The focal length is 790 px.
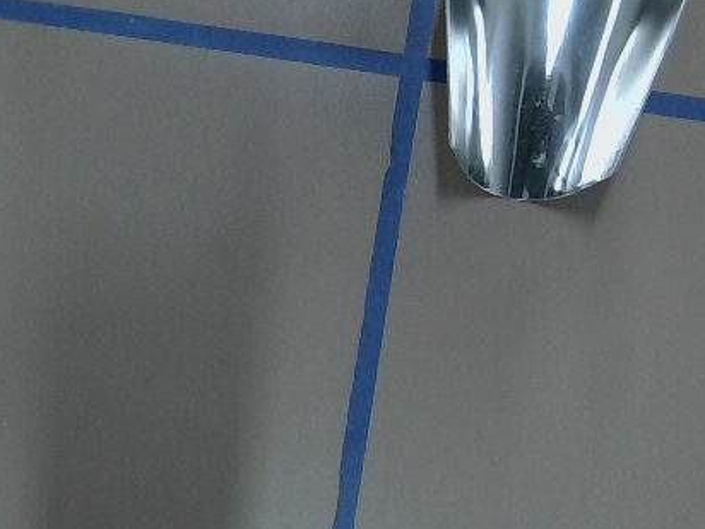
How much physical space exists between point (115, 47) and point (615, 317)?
0.800 ft

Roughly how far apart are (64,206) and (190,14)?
0.324ft

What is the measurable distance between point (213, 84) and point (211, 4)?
0.113ft

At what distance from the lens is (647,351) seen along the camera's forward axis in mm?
339

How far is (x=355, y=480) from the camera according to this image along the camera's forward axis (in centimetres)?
33.5

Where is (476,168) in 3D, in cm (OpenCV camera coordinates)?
(5.1, -3.9, 33.0)

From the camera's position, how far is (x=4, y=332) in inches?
13.30

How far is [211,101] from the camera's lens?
0.344 metres

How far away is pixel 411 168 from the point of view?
0.343 meters

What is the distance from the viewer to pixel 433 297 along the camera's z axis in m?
0.340

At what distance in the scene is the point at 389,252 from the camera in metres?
0.341

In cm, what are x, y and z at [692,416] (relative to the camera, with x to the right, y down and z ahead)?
(14.5, 6.5, 33.8)

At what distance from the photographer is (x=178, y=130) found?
1.127 ft

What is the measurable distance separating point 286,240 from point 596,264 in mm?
133

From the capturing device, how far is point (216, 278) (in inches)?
13.38

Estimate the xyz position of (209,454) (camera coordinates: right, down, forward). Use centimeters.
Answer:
(-6.2, 8.2, 33.5)

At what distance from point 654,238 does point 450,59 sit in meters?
0.116

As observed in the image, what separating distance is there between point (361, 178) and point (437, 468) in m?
0.128
